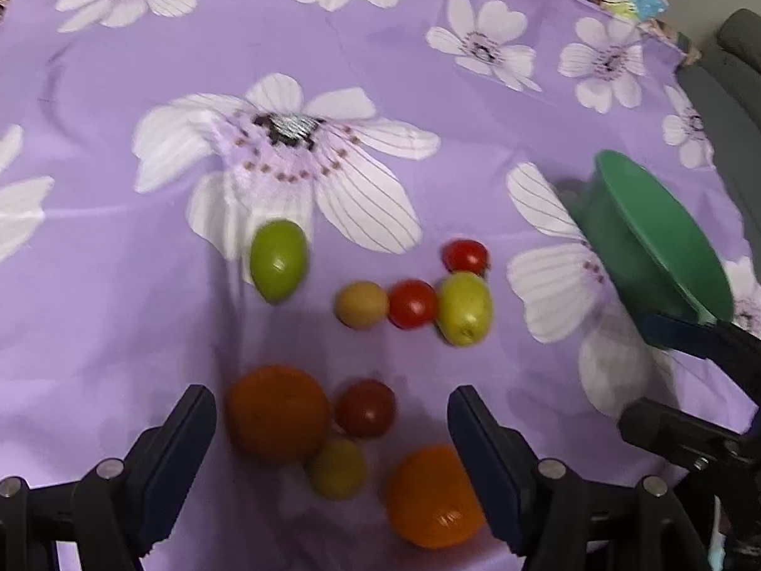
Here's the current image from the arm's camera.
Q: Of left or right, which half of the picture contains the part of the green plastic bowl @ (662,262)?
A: right
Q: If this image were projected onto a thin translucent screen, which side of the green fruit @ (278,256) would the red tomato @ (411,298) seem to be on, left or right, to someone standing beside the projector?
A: right
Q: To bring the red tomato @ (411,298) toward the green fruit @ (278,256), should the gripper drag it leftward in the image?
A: yes
